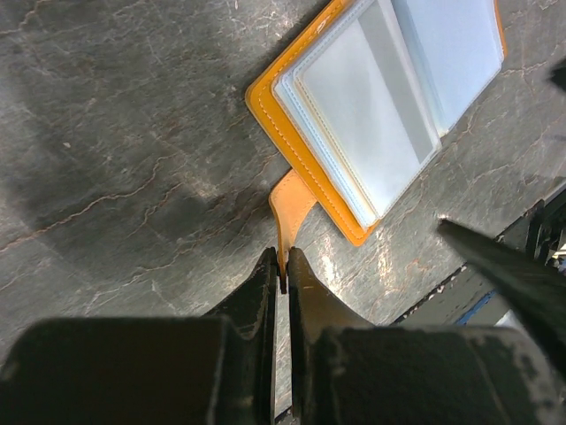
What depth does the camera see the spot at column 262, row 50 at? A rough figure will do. 13 centimetres or so.
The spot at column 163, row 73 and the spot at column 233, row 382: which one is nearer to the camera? The spot at column 233, row 382 is closest.
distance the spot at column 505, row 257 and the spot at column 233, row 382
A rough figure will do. It's about 9 centimetres.
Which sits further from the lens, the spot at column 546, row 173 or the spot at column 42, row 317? The spot at column 546, row 173 is farther.
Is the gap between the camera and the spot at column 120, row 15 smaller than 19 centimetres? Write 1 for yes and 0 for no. 1
